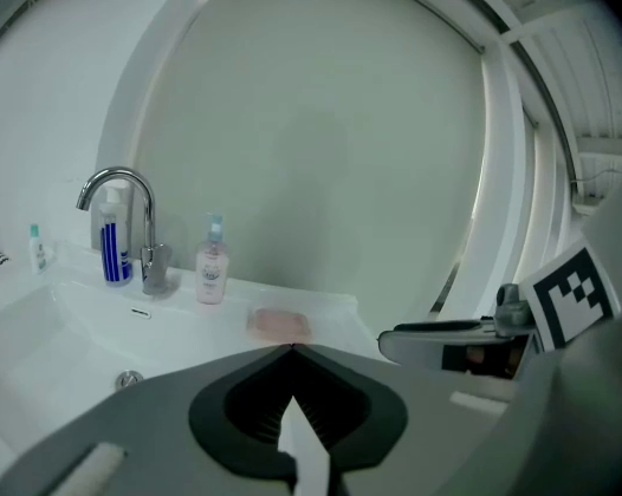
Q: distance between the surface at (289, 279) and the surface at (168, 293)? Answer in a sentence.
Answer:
Going straight from the surface at (289, 279) to the surface at (168, 293) covers 0.397 m.
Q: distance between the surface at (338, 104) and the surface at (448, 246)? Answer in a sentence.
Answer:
Going straight from the surface at (338, 104) to the surface at (448, 246) covers 0.848 m.
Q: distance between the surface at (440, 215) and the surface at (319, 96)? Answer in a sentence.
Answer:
Going straight from the surface at (440, 215) to the surface at (319, 96) covers 0.725 m.
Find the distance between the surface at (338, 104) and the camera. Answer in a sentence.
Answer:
The surface at (338, 104) has a depth from the camera of 0.537 m.
